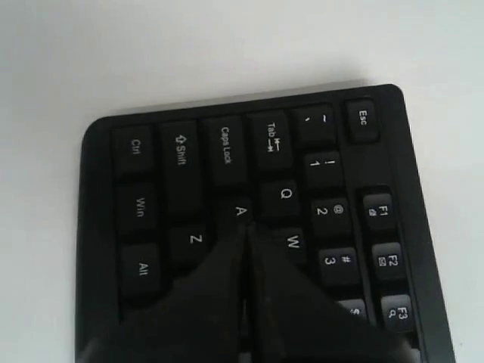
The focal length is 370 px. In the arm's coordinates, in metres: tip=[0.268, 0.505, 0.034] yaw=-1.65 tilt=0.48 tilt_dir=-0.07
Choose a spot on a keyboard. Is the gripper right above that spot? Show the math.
Keyboard: at (314, 165)
Spot straight below the gripper: (243, 255)
Offset right in the picture ≈ 0.027 m
Offset up in the picture ≈ 0.038 m
Picture right, in the arm's axes = (cos(yaw), sin(yaw)) = (cos(-1.65), sin(-1.65)) = (-0.079, -0.997)
Picture up, in the arm's axes = (-sin(yaw), cos(yaw)) = (0.997, -0.079)
Move = offset right * picture right + offset up * picture up = 0.027 * (-0.079, -0.997) + 0.038 * (0.997, -0.079) = (0.036, -0.030) m
New position = tip + move = (0.268, 0.505) + (0.036, -0.030) = (0.304, 0.475) m
Length of the move = sqrt(0.036^2 + (-0.030)^2) = 0.047 m
Lined up (within 0.02 m)? 0.047 >= 0.02, so no
